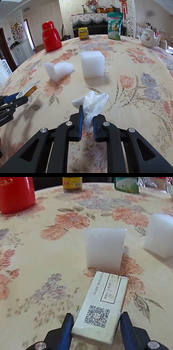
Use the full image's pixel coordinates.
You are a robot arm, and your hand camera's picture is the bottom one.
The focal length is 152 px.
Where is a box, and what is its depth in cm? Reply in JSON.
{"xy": [100, 309], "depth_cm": 11.8}
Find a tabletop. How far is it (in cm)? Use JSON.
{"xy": [0, 291], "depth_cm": 18.5}
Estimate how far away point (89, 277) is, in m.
0.214
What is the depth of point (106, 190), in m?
0.617
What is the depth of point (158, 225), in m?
0.225
